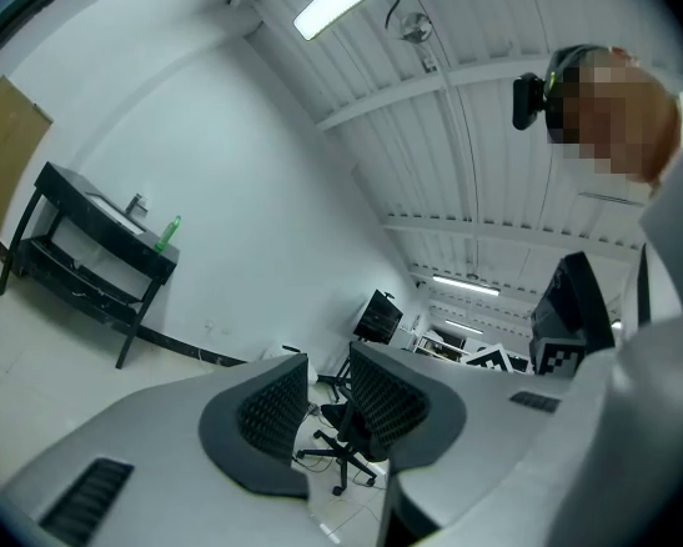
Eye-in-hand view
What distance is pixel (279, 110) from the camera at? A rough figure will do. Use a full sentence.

Measured from the camera, pixel (279, 110) is 1.4 meters away.

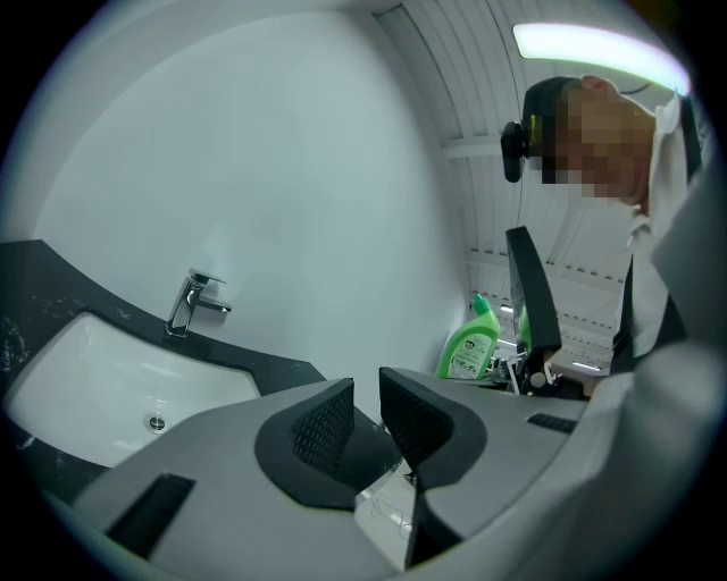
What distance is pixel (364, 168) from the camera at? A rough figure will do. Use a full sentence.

Measured from the camera, pixel (364, 168) is 0.7 meters away.

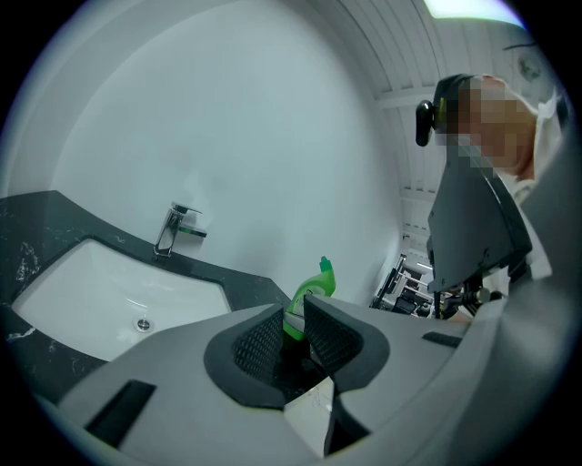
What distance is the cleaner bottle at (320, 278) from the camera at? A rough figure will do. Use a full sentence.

Measured from the camera, the cleaner bottle at (320, 278) is 0.3 meters away.

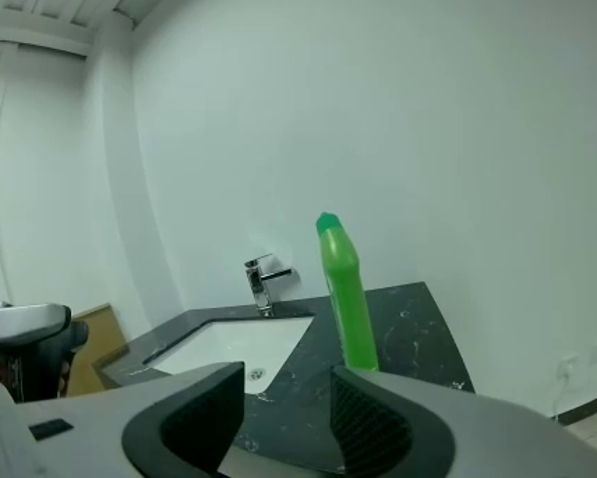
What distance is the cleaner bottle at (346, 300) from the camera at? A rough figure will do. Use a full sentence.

Measured from the camera, the cleaner bottle at (346, 300) is 0.2 meters away.

